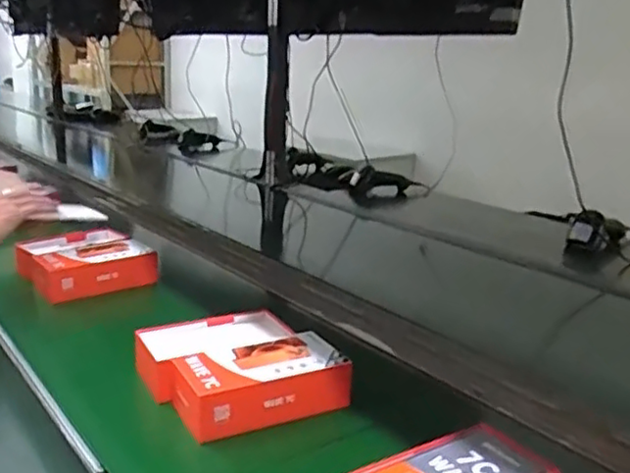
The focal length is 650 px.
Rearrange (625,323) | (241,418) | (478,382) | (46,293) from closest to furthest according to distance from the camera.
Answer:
(241,418) → (478,382) → (46,293) → (625,323)

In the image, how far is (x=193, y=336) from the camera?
31.32 inches

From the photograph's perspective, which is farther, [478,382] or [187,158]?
[187,158]

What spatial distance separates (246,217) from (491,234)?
0.723m

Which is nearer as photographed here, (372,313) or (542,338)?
(372,313)

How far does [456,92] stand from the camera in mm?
1494

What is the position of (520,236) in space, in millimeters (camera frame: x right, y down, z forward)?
(476, 1, 1545)

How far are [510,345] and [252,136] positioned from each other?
1.586 metres

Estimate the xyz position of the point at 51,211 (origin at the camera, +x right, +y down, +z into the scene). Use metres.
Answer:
(-0.414, -0.039, 1.003)

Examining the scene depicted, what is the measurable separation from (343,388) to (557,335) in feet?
2.525

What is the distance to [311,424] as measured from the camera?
2.273 feet

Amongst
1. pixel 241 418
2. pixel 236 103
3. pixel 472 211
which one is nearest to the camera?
pixel 241 418

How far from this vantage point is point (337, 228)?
196.3 cm

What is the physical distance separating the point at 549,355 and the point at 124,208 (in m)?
1.016

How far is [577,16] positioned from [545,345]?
63.8cm

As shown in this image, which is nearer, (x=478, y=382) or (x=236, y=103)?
(x=478, y=382)

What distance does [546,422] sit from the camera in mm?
729

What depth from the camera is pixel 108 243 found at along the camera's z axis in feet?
3.707

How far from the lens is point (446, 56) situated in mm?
1459

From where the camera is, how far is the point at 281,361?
714mm

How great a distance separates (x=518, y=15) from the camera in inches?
49.36

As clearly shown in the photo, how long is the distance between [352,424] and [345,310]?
12.17 inches

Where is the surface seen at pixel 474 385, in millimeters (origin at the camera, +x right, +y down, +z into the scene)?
(191, 178, 795)
